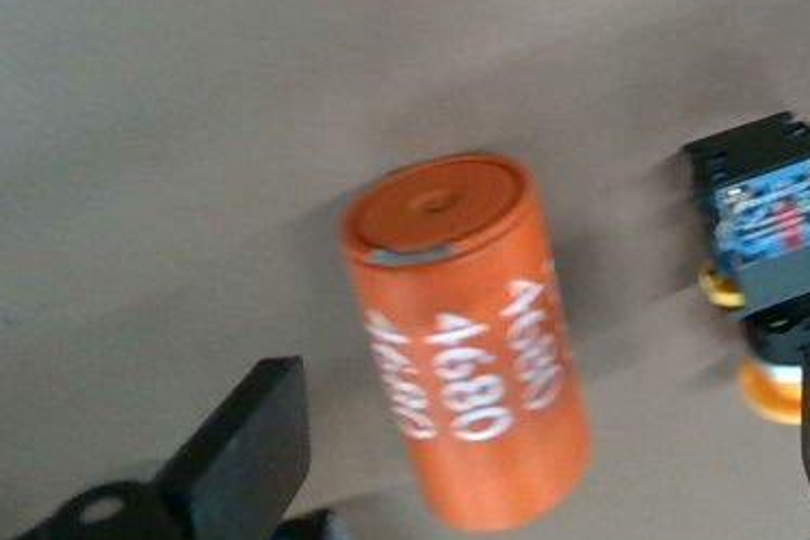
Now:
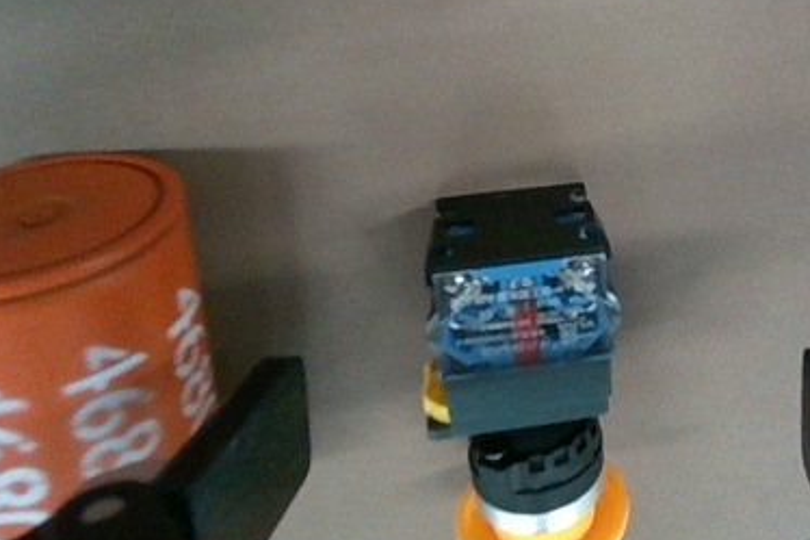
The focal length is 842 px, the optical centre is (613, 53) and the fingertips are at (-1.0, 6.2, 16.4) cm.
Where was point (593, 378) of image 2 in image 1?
out of view
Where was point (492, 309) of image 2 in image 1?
[762, 208]
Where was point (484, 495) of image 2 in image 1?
[768, 359]
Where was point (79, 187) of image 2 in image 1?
[450, 181]
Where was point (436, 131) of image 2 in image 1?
[677, 92]
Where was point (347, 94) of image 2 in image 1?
[609, 77]
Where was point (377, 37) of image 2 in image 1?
[625, 30]
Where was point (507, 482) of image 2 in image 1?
[791, 341]
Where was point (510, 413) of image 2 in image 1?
[784, 287]
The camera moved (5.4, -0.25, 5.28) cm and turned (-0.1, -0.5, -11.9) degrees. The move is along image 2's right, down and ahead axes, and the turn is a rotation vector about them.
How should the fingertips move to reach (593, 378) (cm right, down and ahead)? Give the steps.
Same point in image 1: out of view, so can't triangulate
Depth ≈ 16.9 cm
Right of the camera = (x - centre x) · depth / focal length = (593 - 613) · 16.9 / 842 = -0.4 cm
Down from the camera = (y - centre y) · depth / focal length = (378 - 53) · 16.9 / 842 = 6.5 cm
Offset = (right, down, depth) - fingertips = (-0.4, 6.5, 16.9) - (-1.0, 6.2, 16.4) = (0.6, 0.3, 0.5) cm
Between the fingers? yes
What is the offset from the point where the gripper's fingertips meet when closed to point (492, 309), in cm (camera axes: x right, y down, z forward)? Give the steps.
Same point in image 1: (762, 208)
Lens distortion: small
With the camera's turn undone = (762, 208) rotated by (0.1, 0.5, 11.9) degrees = (734, 235)
Disparity in x = 734 - 492 = 242 px
Pixels from centre = 734 - 613 = 121 px
Depth = (focal length · move right - pixels from centre · move ahead) / disparity = (842 · 5.4 - 121 · 5.28) / 242 = (4546.8 - 638.88) / 242 = 3907.92 / 242 = 16.1 cm
Right of the camera = (x - centre x) · depth / focal length = (492 - 613) · 16.1 / 842 = -2.3 cm
Down from the camera = (y - centre y) · depth / focal length = (309 - 53) · 16.1 / 842 = 4.9 cm
Offset = (right, down, depth) - fingertips = (-2.3, 4.9, 16.1) - (-1.0, 6.2, 16.4) = (-1.3, -1.3, -0.3) cm
Between the fingers? maybe
